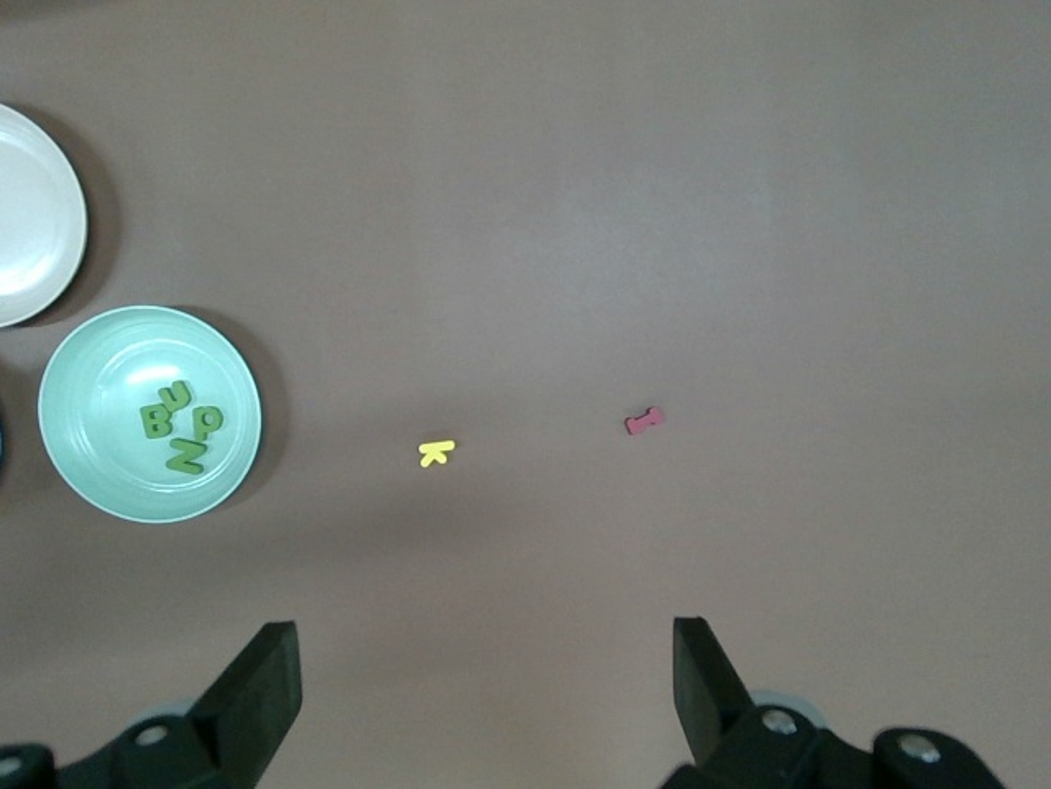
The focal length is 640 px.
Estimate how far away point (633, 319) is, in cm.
59.7
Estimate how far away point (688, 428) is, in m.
0.612
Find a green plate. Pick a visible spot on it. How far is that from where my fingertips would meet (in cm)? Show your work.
Where the fingertips would meet: pixel (487, 628), depth ≈ 16.4 cm
Green plate: pixel (151, 415), depth ≈ 58.9 cm
Forward = object depth - fingertip depth = 58.9 - 16.4 = 42.5 cm
Right of the fingertips ≈ -34.1 cm
Down from the fingertips ≈ -4.3 cm
Straight-line distance = sqrt(forward^2 + right^2 + down^2) = sqrt(42.5^2 + (-34.1)^2 + (-4.3)^2) = 54.7 cm
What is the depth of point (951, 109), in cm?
58.2
